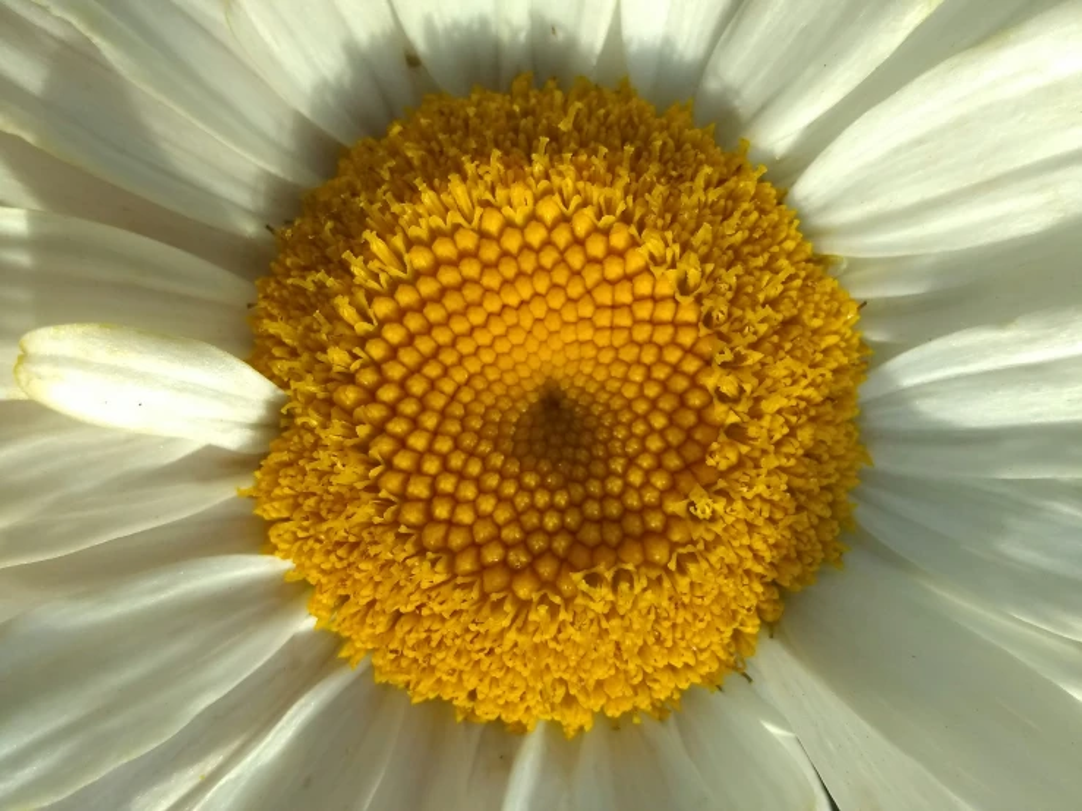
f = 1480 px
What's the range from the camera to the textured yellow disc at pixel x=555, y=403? Approx. 5.9 centimeters
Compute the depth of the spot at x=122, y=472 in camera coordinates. Approx. 5.9 centimeters
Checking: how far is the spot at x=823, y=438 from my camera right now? Approx. 5.8 centimeters
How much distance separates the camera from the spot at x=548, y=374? Approx. 5.9 centimeters
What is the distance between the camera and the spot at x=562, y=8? Approx. 5.9 centimeters
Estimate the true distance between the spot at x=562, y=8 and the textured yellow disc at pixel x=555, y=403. Approx. 1.6 centimeters
